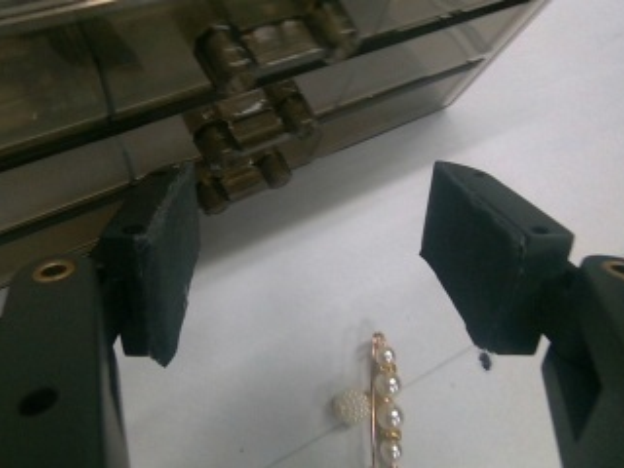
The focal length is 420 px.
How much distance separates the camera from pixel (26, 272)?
0.071 meters
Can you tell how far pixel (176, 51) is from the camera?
0.082 meters
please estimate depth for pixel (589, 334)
0.070 meters
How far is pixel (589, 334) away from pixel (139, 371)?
0.125 meters
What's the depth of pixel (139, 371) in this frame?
0.136 meters
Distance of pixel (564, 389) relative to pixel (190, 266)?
0.080 meters
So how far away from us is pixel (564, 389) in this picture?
0.074 meters
